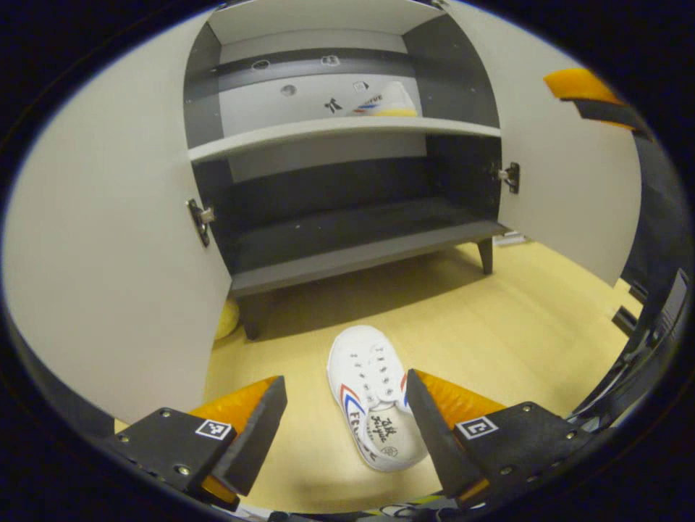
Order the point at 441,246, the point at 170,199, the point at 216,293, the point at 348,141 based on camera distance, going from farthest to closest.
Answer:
the point at 348,141 → the point at 441,246 → the point at 216,293 → the point at 170,199

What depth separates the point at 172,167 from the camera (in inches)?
6.39

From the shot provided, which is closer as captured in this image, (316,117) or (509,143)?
(509,143)

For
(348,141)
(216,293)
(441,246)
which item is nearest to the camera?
(216,293)

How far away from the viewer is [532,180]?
259 mm

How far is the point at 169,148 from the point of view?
0.493 ft

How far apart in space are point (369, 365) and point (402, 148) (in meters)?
0.521

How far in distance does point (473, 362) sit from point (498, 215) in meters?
0.300

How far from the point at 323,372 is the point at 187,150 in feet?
1.195

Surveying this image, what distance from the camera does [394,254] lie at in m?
0.314

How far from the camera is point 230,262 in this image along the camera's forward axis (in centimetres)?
34.2

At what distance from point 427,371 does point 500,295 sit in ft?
0.735

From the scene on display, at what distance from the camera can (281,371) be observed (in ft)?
0.934

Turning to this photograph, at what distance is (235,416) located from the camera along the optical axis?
0.272 feet

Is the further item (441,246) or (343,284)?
(343,284)

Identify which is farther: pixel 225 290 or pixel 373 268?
pixel 373 268

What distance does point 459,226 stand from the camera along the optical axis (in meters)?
0.369

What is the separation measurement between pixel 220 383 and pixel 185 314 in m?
0.193

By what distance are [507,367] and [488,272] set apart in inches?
9.66

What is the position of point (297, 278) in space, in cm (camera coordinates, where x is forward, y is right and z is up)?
(29.4, -6.5, -2.5)

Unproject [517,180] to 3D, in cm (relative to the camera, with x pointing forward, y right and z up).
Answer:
(29.0, 28.6, 15.4)

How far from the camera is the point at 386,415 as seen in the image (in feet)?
0.634

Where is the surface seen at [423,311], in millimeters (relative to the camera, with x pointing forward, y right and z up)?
(360, 126, -94)
